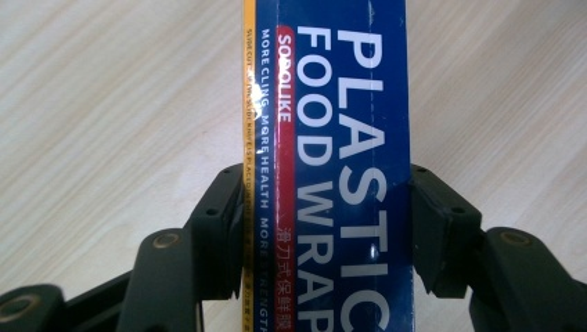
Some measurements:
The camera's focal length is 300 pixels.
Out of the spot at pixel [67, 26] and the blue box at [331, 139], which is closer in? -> That would be the blue box at [331, 139].
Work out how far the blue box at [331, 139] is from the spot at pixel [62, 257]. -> Looks like 165 mm.
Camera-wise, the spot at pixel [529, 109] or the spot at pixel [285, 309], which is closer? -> Closer: the spot at pixel [285, 309]
